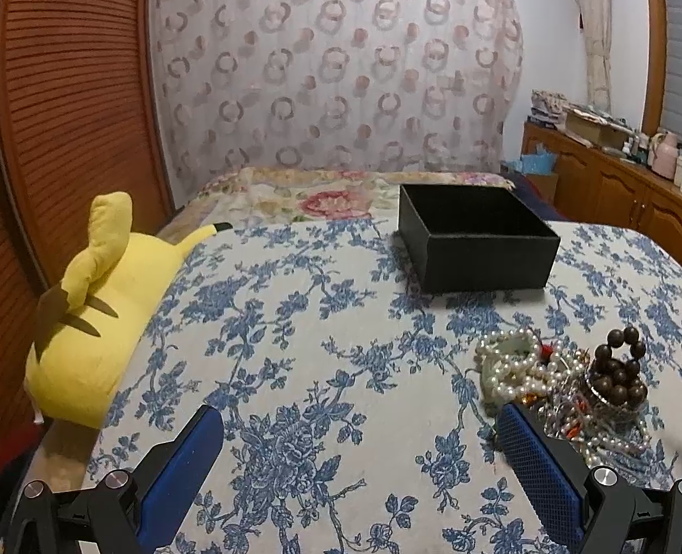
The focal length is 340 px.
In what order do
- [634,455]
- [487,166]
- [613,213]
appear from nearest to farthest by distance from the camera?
[634,455] → [613,213] → [487,166]

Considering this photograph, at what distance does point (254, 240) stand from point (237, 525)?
0.31 m

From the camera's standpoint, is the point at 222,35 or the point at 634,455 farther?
the point at 222,35

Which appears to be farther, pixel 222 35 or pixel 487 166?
pixel 487 166

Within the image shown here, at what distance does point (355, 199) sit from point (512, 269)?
996 millimetres

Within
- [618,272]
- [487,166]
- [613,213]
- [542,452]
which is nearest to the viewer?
[542,452]

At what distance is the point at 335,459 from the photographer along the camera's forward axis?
17.2 centimetres

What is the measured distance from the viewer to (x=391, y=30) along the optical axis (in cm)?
166.9

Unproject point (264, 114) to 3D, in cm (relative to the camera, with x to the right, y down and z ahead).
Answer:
(-48.4, -101.8, 192.1)

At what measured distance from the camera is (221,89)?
1.80m

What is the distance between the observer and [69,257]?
640 millimetres

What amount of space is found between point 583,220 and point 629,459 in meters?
1.82

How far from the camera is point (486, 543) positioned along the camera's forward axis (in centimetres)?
12.1

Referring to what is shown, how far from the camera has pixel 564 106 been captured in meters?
1.55

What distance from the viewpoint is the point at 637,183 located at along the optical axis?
3.552ft

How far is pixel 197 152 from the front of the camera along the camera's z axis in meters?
2.01

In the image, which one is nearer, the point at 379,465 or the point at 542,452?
the point at 542,452

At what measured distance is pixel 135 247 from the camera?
54.7cm

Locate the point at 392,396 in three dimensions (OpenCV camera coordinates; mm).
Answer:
(33, 76, 206)

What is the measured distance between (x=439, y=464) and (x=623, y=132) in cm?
205.8

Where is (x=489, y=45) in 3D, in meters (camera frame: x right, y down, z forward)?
(0.902, -1.513, 1.662)

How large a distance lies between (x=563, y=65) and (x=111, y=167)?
2.63m

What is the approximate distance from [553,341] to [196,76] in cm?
226.3
